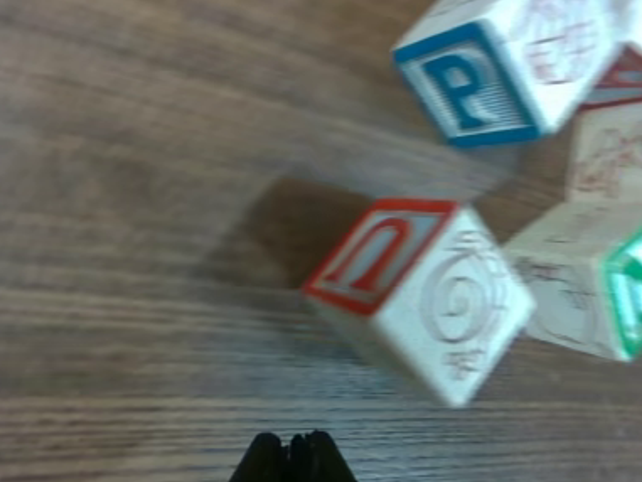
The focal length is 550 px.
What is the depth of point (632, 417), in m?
0.188
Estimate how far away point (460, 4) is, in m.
0.115
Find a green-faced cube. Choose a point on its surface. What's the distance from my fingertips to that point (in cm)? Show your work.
Where the fingertips would meet: pixel (290, 461), depth ≈ 9.5 cm
Green-faced cube: pixel (595, 260), depth ≈ 12.4 cm
Ahead = object depth − fingertip depth = 12.4 − 9.5 = 2.9 cm
Right of the fingertips ≈ 7.0 cm
Down from the fingertips ≈ -3.5 cm
Total distance = √(ahead² + right² + down²) = √(2.9² + 7.0² + (-3.5)²) = 8.3 cm
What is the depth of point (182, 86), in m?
0.106
